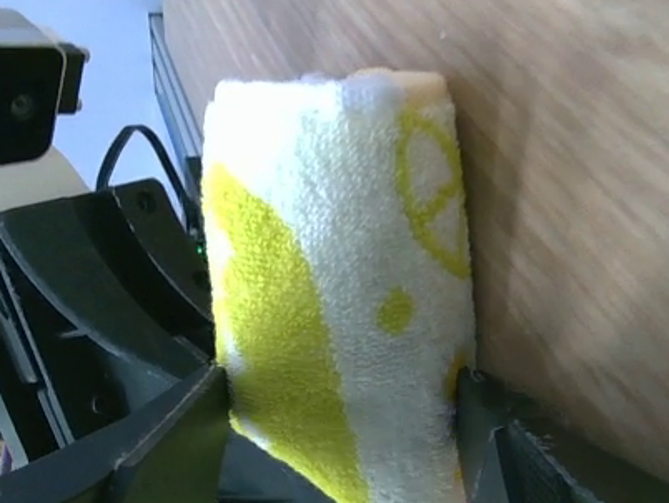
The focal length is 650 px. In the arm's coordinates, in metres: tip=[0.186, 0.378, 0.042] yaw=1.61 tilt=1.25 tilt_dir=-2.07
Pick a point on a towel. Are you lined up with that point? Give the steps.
Towel: pixel (335, 209)
Going straight down, the gripper lands at: (338, 387)
Gap right in the image ≈ 0.011 m
Gap up in the image ≈ 0.045 m
Image right, in the arm's axes = (cos(yaw), sin(yaw)) = (cos(1.61), sin(1.61)) = (-0.039, 0.999)
Image up, in the arm's axes = (-sin(yaw), cos(yaw)) = (-0.999, -0.039)
Move = gap right * image right + gap up * image up = 0.011 * (-0.039, 0.999) + 0.045 * (-0.999, -0.039) = (-0.045, 0.009) m
New position = tip + move = (0.186, 0.378) + (-0.045, 0.009) = (0.141, 0.387) m
Length of the move = sqrt((-0.045)^2 + 0.009^2) = 0.046 m
Lined up (within 0.02 m)? 0.046 >= 0.02, so no
